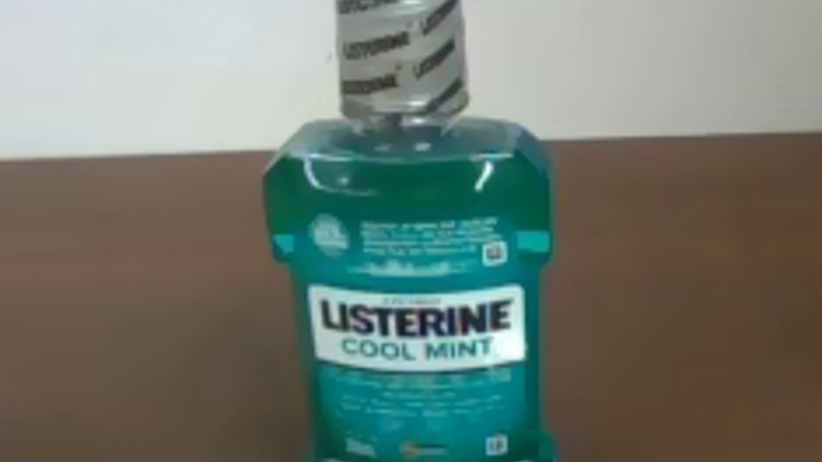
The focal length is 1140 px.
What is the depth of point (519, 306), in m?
0.305
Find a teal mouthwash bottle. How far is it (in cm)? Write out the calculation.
Location: (411, 190)
Edge pixels: (289, 264), (548, 260)
Size in the image = √((548 − 289)² + (264 − 260)²) = 259 px
Physical size ≈ 6.8 cm
Distance from the camera = focal length × physical size ÷ size in the image = 1140 × 6.8 ÷ 259 = 29.9 cm
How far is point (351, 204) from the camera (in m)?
0.288
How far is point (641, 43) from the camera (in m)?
0.613
